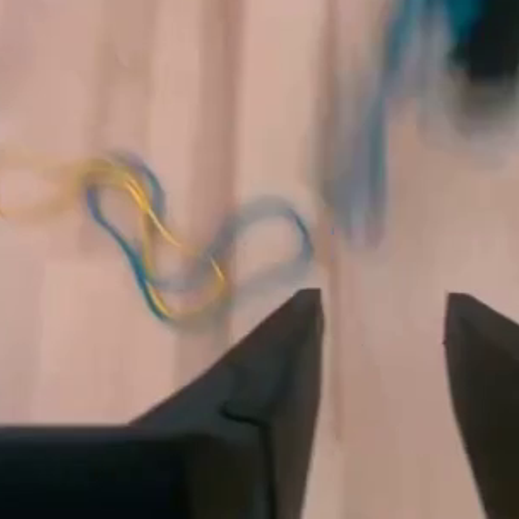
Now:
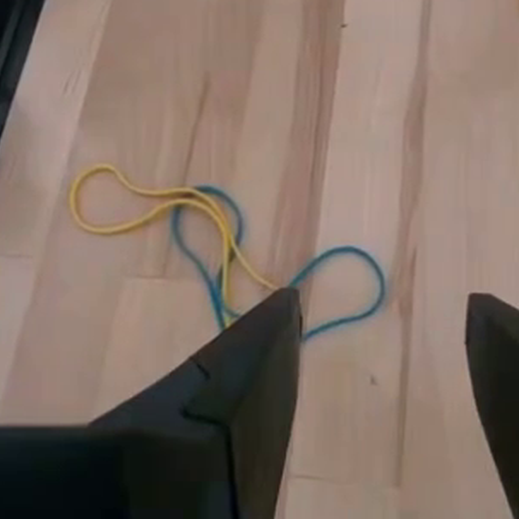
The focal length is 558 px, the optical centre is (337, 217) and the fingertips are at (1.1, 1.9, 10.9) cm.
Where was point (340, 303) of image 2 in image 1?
[265, 263]
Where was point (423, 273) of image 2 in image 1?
[348, 225]
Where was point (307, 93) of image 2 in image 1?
[215, 51]
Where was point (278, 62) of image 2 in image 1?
[181, 23]
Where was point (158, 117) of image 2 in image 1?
[63, 92]
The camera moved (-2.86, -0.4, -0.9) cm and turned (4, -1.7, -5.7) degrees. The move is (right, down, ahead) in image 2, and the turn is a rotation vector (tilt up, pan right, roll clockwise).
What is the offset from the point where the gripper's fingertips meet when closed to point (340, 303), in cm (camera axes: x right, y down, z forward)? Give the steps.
Match in image 1: (265, 263)
Lens distortion: small
With the camera's turn undone = (265, 263) rotated by (-4, 1.7, 5.7) degrees = (275, 296)
Shift in x = 275 - 340 = -65 px
Pixels from centre = 275 - 337 = -62 px
Depth = (focal length × move right - pixels from centre × move ahead) / shift = (558 × (-2.86) - (-62) × (-0.9)) / (-65) = (-1595.88 - 55.8) / (-65) = -1651.68 / (-65) = 25.4 cm
Right of the camera = (x - centre x) × depth / focal length = (340 - 337) × 25.4 / 558 = 0.1 cm
Down from the camera = (y - centre y) × depth / focal length = (303 - 217) × 25.4 / 558 = 3.9 cm
Offset = (right, down, depth) - fingertips = (0.1, 3.9, 25.4) - (1.1, 1.9, 10.9) = (-1.0, 2.0, 14.5) cm
Between the fingers? no
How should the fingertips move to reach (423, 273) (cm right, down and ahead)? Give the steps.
Match in image 1: (348, 225)
Lens distortion: small
With the camera's turn undone = (348, 225) rotated by (-4, 1.7, 5.7) degrees = (362, 266)
Shift in x = 362 - 423 = -61 px
Pixels from centre = 362 - 337 = 25 px
Depth = (focal length × move right - pixels from centre × move ahead) / shift = (558 × (-2.86) - 25 × (-0.9)) / (-61) = (-1595.88 - (-22.5)) / (-61) = -1573.38 / (-61) = 25.8 cm
Right of the camera = (x - centre x) × depth / focal length = (423 - 337) × 25.8 / 558 = 4.0 cm
Down from the camera = (y - centre y) × depth / focal length = (273 - 217) × 25.8 / 558 = 2.6 cm
Offset = (right, down, depth) - fingertips = (4.0, 2.6, 25.8) - (1.1, 1.9, 10.9) = (2.9, 0.7, 14.9) cm
Between the fingers? no
